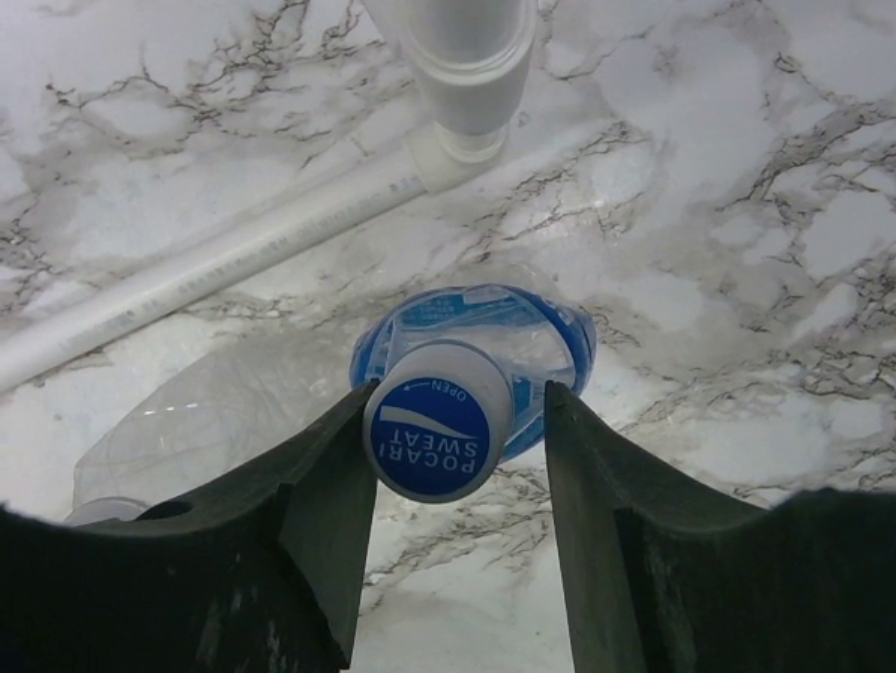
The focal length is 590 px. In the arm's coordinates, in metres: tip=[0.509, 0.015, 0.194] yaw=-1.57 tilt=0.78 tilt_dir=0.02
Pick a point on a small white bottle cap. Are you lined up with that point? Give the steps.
Small white bottle cap: pixel (438, 419)
Going straight down, the gripper lands at: (461, 396)
Gap right in the picture ≈ -0.003 m
Gap up in the picture ≈ 0.001 m
Picture right, in the arm's axes = (cos(yaw), sin(yaw)) = (cos(-1.57), sin(-1.57)) = (0.001, -1.000)
Picture up, in the arm's axes = (-sin(yaw), cos(yaw)) = (1.000, 0.001)
Move = gap right × picture right + gap up × picture up = -0.003 × (0.001, -1.000) + 0.001 × (1.000, 0.001) = (0.001, 0.003) m
New position = tip + move = (0.509, 0.015) + (0.001, 0.003) = (0.510, 0.018) m
Length of the move = √(0.001² + 0.003²) = 0.003 m
Lined up (within 0.02 m)? 0.003 < 0.02, so yes
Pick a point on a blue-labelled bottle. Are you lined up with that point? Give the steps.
Blue-labelled bottle: pixel (466, 359)
Going straight down, the gripper lands at: (461, 396)
Gap right in the picture ≈ 0.002 m
Gap up in the picture ≈ 0.012 m
Picture right, in the arm's axes = (cos(yaw), sin(yaw)) = (cos(-1.57), sin(-1.57)) = (0.001, -1.000)
Picture up, in the arm's axes = (-sin(yaw), cos(yaw)) = (1.000, 0.001)
Move = gap right × picture right + gap up × picture up = 0.002 × (0.001, -1.000) + 0.012 × (1.000, 0.001) = (0.012, -0.002) m
New position = tip + move = (0.509, 0.015) + (0.012, -0.002) = (0.521, 0.013) m
Length of the move = √(0.012² + (-0.002)²) = 0.012 m
Lined up (within 0.02 m)? 0.012 < 0.02, so yes
